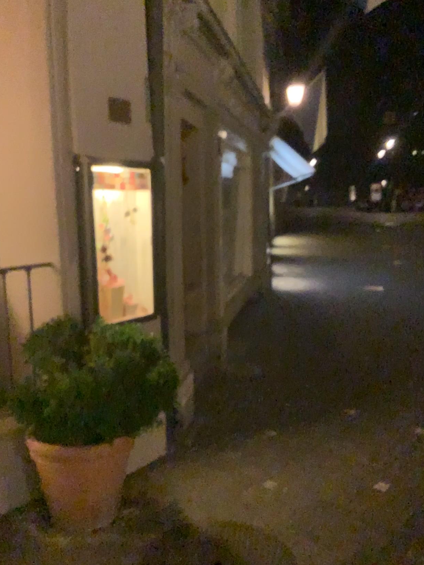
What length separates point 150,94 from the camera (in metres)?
3.42

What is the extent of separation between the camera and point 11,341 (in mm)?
3514

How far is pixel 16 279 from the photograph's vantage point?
3396 millimetres

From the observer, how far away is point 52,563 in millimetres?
2619

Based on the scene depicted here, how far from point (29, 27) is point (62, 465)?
237cm

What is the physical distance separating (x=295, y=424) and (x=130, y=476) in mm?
1482

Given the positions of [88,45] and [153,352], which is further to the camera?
[88,45]

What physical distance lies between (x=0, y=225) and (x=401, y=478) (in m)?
2.94

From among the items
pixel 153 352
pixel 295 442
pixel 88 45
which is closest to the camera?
pixel 153 352

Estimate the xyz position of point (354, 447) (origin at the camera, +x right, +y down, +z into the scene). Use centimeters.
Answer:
(100, 116, 394)

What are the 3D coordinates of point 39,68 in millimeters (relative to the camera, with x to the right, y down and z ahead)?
(-968, -1204, 3099)

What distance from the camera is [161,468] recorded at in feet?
11.9

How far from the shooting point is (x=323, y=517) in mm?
3016

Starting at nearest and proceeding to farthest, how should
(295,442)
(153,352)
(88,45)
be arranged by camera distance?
(153,352) < (88,45) < (295,442)

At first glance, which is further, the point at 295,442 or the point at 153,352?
the point at 295,442

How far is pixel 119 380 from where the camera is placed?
2567mm

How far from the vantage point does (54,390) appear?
8.11 ft

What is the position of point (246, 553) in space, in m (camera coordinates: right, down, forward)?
(0.16, 1.29, 2.69)

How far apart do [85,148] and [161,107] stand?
0.65m

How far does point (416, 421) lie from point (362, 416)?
41 centimetres

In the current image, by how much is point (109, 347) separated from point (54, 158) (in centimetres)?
111

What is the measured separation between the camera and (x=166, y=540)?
2.80 m
